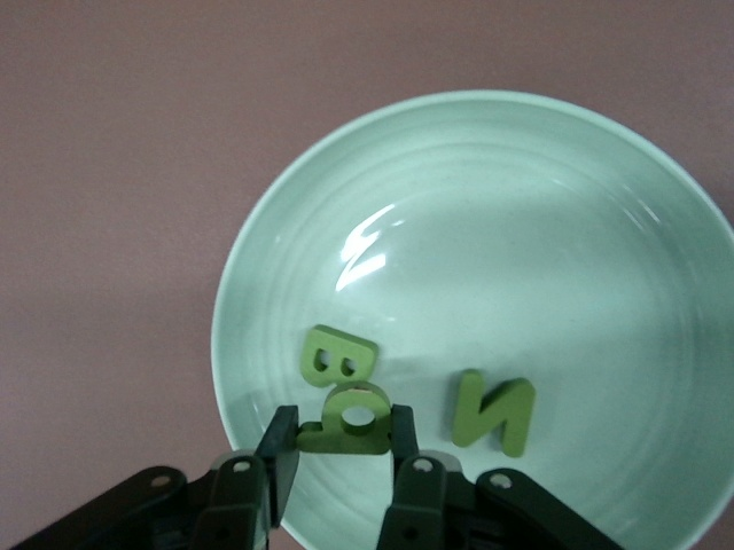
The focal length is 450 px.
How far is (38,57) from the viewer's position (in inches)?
8.28

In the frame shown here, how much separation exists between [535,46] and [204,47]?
14.1 cm

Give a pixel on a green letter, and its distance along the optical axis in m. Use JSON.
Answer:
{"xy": [345, 421], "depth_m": 0.152}

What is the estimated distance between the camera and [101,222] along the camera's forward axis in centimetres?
21.3

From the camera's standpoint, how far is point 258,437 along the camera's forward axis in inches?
7.37

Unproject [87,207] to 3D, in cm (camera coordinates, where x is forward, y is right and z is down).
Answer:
(21.3, -13.7, -3.5)

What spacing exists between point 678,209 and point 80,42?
26.1cm

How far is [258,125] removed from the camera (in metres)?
0.20

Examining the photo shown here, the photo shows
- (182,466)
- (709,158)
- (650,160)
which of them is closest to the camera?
(650,160)

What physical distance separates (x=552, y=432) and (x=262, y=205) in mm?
148

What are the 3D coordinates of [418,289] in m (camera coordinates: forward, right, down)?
(0.185, 0.020, 0.004)

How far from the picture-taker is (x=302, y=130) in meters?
0.19

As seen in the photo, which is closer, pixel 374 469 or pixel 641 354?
pixel 641 354

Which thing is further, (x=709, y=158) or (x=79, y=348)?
(x=79, y=348)

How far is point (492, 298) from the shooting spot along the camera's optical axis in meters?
0.18

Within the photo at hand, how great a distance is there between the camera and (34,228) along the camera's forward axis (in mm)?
220

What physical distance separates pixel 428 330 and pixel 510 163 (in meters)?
0.07

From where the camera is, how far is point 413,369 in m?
0.19
